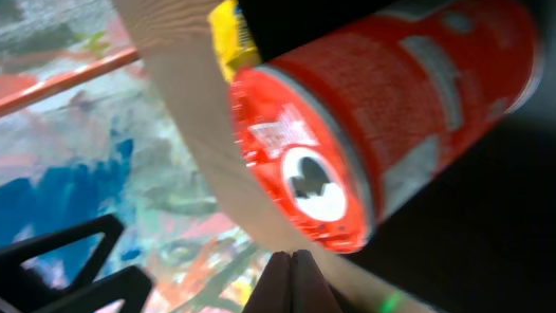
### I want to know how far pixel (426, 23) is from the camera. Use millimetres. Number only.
111

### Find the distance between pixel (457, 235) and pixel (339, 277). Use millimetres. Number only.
301

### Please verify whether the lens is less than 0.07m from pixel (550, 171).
nope

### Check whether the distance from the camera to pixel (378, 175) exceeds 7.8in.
nope

